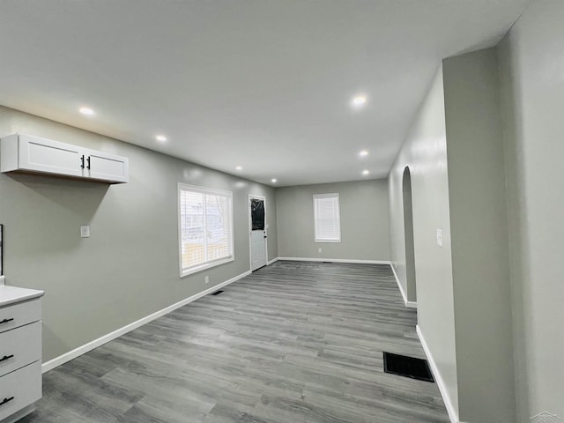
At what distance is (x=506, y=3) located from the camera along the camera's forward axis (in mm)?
1147

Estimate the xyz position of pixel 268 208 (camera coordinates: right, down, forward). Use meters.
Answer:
(-0.43, -0.10, 7.27)

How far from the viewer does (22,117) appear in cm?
217

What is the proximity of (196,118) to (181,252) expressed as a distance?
2401 millimetres

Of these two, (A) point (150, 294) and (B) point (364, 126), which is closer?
(B) point (364, 126)

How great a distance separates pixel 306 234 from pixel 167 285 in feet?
15.3

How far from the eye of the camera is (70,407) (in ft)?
5.86

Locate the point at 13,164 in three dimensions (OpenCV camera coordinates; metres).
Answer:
(-2.26, -0.40, 1.95)

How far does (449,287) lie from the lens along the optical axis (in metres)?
1.54

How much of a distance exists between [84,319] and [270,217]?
17.4 ft

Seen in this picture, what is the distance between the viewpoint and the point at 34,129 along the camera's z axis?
224 cm

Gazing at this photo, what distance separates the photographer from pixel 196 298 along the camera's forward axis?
4.14m

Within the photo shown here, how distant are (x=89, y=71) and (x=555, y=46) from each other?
260cm

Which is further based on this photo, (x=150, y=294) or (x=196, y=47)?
(x=150, y=294)

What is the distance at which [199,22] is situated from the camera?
1231 mm

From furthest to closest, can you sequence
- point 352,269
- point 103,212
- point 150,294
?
point 352,269
point 150,294
point 103,212

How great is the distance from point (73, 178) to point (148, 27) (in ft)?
6.41

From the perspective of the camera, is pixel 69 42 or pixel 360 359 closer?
pixel 69 42

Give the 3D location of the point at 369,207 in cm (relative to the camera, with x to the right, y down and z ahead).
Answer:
(258, -12, 681)

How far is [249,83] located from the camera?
1813 mm

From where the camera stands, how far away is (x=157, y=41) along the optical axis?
1355mm

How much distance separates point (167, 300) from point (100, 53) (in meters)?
3.27

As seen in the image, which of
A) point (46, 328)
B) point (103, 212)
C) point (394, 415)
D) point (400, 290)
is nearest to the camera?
point (394, 415)
